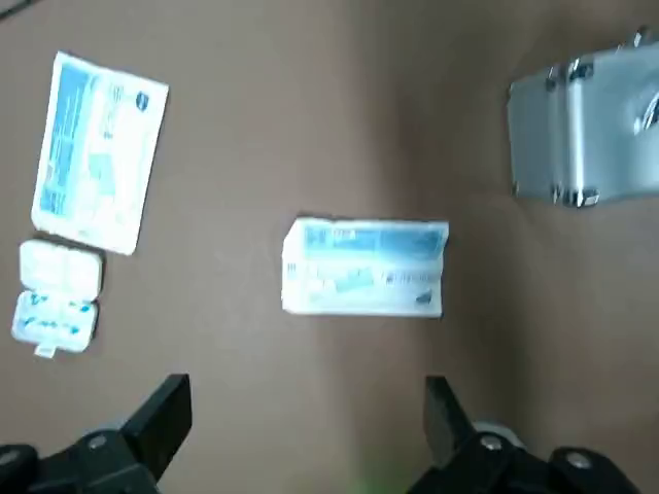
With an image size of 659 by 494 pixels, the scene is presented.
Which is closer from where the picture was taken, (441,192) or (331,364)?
(441,192)

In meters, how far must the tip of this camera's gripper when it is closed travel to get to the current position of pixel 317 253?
0.43

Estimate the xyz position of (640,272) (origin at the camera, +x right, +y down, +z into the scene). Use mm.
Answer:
(489, 31, 625)

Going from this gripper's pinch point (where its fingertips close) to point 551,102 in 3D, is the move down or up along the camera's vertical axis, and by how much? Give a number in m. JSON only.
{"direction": "up", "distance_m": 0.222}

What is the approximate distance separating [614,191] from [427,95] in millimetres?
262

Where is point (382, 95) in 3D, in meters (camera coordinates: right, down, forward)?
(0.071, -0.219, 0.552)

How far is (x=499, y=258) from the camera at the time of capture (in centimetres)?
61.2

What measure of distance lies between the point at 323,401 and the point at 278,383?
0.08 meters

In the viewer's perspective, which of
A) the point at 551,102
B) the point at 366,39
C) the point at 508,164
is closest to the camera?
the point at 551,102

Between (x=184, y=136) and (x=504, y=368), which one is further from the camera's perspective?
(x=504, y=368)

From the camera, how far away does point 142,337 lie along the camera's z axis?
620 mm

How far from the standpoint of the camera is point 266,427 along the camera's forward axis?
2.173 feet

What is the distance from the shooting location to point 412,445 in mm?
679

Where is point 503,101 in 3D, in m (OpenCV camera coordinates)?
(0.242, -0.214, 0.560)

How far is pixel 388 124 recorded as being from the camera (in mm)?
561

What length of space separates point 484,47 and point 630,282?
43.1 cm

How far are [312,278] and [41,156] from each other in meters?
0.41

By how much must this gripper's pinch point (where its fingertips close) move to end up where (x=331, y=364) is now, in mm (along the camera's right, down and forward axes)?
(8, 129, 485)

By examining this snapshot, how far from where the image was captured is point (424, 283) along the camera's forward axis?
0.61m

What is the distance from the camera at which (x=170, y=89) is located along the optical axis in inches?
21.35

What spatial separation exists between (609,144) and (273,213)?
0.42m

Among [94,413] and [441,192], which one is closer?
[441,192]

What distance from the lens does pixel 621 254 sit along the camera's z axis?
2.025 feet

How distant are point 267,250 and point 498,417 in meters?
0.48

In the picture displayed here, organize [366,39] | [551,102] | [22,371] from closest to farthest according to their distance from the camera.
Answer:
[551,102], [366,39], [22,371]

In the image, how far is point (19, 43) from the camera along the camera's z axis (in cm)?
52.5

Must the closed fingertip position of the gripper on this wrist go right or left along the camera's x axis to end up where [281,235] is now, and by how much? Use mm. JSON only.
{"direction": "left", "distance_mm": 65}
